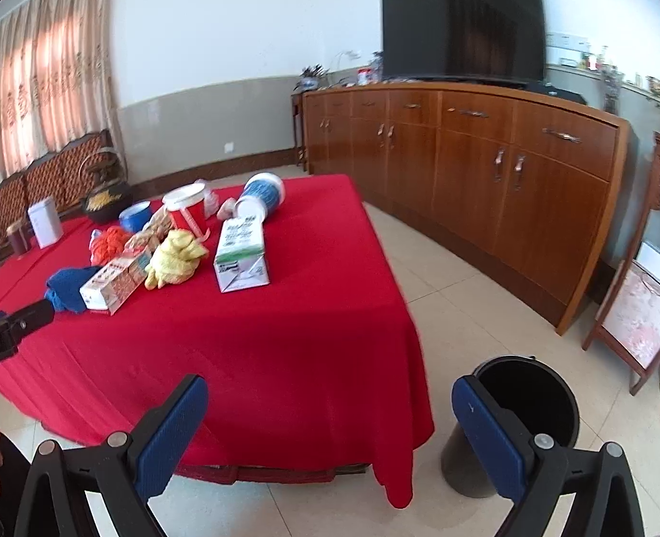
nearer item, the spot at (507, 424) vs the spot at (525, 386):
the spot at (507, 424)
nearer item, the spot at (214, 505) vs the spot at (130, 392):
the spot at (130, 392)
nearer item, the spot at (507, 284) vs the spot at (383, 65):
the spot at (507, 284)
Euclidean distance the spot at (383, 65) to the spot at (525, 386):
1991 millimetres
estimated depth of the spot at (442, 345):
820 millimetres
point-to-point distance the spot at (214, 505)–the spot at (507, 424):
647 millimetres
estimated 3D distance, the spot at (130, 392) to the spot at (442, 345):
805 millimetres
